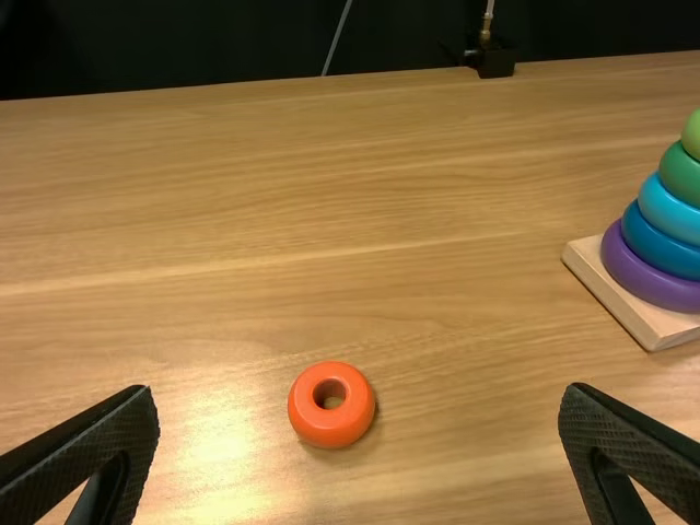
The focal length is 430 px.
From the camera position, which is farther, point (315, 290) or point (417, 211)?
point (417, 211)

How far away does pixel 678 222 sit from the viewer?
22.1cm

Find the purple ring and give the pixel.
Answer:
[648, 275]

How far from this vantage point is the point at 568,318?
0.266 meters

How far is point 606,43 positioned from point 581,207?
46.7 cm

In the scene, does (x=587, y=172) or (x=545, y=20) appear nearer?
(x=587, y=172)

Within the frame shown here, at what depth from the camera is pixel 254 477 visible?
0.201 m

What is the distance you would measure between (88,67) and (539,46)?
25.25 inches

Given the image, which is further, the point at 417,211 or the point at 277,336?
the point at 417,211

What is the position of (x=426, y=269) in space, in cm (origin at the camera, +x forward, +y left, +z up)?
(30.0, -5.1, -0.6)

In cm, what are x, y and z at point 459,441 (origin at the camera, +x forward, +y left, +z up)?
(21.1, -5.3, -9.0)

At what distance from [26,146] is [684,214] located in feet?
1.873

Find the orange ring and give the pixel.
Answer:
(330, 406)

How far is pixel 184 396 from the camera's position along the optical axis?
0.233m

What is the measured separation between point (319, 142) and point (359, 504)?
1.113 ft

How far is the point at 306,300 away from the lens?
28.2 centimetres

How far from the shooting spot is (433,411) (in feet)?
0.731

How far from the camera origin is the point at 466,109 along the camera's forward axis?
48.7 centimetres

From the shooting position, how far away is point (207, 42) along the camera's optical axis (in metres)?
0.578
